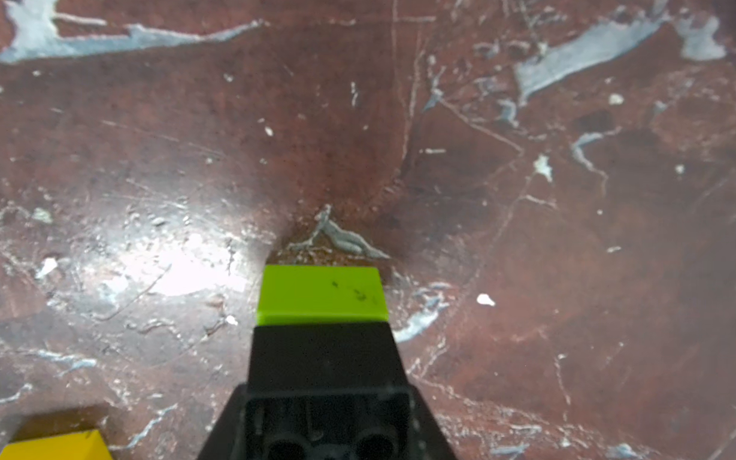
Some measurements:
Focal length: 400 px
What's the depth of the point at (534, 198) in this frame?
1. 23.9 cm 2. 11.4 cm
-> 2
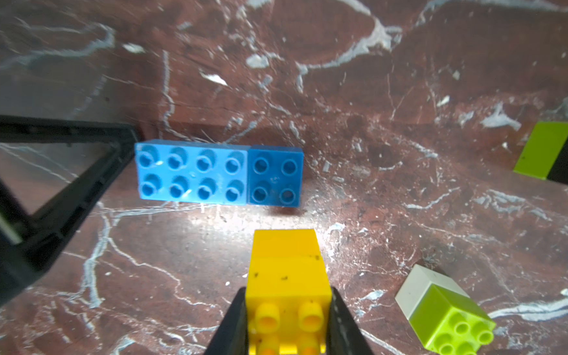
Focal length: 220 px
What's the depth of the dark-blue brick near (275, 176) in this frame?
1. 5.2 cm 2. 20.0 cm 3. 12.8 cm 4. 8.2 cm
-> 3
